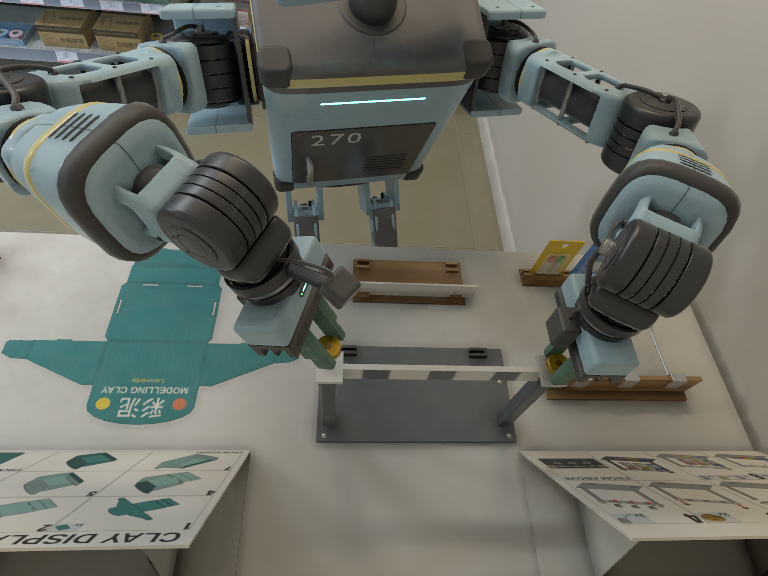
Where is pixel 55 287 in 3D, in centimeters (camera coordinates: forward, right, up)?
(86.1, -60.1, 0.1)

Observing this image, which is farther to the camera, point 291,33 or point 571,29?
point 571,29

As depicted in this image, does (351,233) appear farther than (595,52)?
Yes

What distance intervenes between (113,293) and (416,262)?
57.5cm

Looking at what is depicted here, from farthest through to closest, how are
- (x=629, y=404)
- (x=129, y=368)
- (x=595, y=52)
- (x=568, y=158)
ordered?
1. (x=568, y=158)
2. (x=595, y=52)
3. (x=629, y=404)
4. (x=129, y=368)

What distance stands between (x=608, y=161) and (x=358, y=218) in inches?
61.34

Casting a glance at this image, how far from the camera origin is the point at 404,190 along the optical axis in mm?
2266

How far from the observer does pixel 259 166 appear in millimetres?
2262

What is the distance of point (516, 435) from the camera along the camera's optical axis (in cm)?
79.1

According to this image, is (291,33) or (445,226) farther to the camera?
(445,226)

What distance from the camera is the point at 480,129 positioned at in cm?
254.3

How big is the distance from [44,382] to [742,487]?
3.428 feet

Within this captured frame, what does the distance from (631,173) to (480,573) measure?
1.883 ft

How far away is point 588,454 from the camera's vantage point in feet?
2.50

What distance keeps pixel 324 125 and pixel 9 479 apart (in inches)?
26.24

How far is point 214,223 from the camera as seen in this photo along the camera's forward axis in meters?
0.34

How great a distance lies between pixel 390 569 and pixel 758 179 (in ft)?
2.97

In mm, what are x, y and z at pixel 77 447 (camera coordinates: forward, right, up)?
(717, -467, -243)

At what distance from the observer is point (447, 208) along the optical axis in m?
2.23

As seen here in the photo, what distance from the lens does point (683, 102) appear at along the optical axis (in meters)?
0.61

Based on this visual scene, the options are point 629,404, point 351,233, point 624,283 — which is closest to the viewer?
point 624,283

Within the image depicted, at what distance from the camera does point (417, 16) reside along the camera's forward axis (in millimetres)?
691

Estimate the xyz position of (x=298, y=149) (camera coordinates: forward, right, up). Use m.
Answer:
(0.873, -0.159, 0.257)
